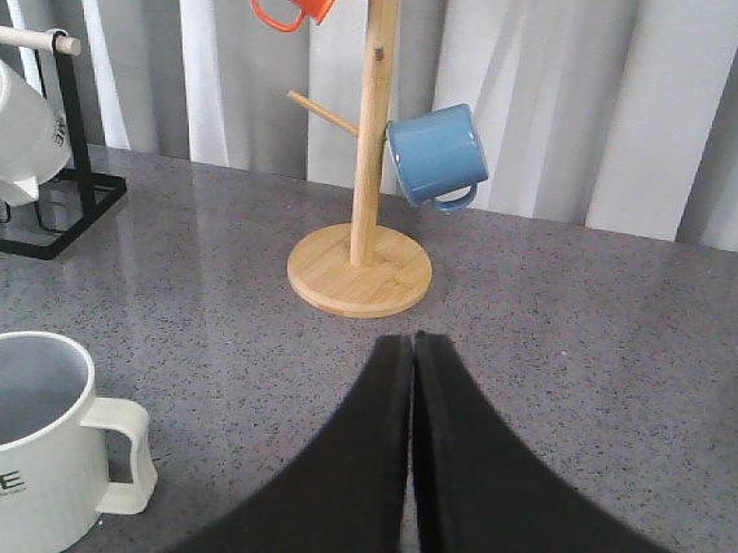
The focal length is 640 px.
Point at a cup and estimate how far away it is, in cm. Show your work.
Position in the image: (435, 148)
Edge pixels: (398, 172), (482, 150)
Size in the image = √((482 − 398)² + (172 − 150)²) = 87 px
Physical size ≈ 6.7 cm
Distance from the camera = focal length × physical size / size in the image = 640 × 6.7 / 87 = 49.3 cm
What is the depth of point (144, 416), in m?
0.34
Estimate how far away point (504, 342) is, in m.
0.53
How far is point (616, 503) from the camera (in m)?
0.41
